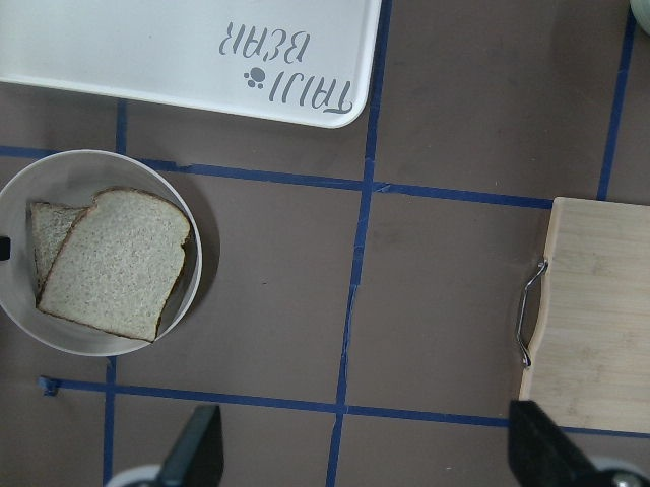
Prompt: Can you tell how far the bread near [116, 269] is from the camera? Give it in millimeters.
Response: Approximately 426 mm.

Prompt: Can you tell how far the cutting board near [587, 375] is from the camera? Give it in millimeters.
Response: Approximately 483 mm.

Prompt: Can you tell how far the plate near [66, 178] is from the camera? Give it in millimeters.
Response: Approximately 442 mm.

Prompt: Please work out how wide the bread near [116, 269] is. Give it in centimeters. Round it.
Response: Approximately 10 cm.

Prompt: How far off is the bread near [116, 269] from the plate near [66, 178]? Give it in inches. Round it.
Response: It's about 4 in.

